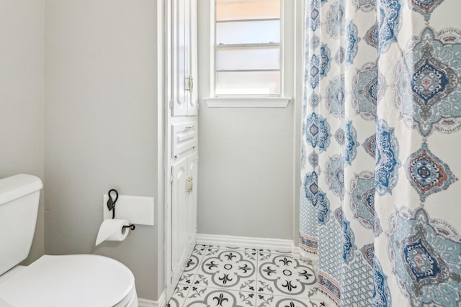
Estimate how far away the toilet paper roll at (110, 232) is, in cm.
119.7
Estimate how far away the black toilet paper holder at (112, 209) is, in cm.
127.7
